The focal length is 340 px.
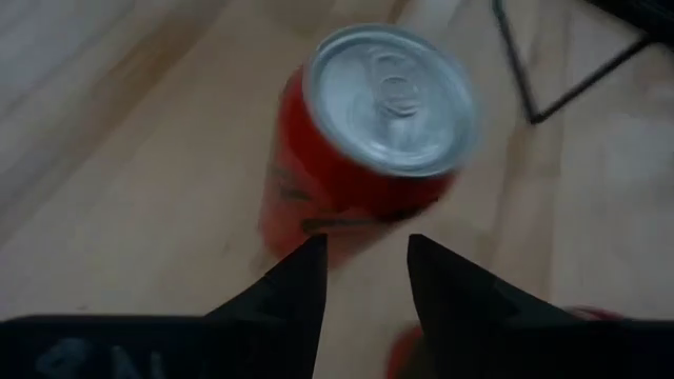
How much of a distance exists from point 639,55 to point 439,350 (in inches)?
19.32

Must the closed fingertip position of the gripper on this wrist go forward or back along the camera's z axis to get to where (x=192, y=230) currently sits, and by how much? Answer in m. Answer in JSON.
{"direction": "forward", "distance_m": 0.080}

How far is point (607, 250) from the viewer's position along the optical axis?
26.3 cm

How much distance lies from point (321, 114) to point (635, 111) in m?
0.404

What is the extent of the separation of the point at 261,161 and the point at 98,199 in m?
0.091

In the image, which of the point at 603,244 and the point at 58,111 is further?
the point at 603,244

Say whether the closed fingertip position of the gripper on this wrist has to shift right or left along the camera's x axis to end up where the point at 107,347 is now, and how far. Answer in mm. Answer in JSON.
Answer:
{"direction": "left", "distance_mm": 34}

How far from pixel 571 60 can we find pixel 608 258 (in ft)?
0.696

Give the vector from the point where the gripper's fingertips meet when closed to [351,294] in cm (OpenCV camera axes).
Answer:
(-0.3, 4.0, 8.9)

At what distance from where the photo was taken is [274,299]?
64 mm

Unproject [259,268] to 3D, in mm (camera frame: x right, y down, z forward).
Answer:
(-45, 43, 191)

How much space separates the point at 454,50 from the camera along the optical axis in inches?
12.12

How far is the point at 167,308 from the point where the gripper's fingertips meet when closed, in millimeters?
122

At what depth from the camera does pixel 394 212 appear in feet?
0.339

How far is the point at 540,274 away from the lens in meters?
0.238

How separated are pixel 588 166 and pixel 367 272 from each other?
0.755 feet

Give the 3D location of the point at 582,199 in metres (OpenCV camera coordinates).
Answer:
(0.200, 0.006, 0.278)

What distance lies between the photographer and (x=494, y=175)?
0.862ft

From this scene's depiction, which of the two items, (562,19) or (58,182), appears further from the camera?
(562,19)

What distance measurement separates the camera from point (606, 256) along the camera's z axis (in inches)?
10.24

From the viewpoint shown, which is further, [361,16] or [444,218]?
[361,16]

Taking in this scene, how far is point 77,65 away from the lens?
209mm

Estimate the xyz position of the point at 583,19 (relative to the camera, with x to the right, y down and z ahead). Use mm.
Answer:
(283, -201, 391)

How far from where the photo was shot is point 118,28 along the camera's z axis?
22.6 centimetres

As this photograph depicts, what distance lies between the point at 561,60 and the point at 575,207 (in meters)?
0.170

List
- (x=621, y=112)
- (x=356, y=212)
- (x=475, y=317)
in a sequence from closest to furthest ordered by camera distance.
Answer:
1. (x=475, y=317)
2. (x=356, y=212)
3. (x=621, y=112)

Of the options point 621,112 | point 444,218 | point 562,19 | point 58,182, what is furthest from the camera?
point 562,19
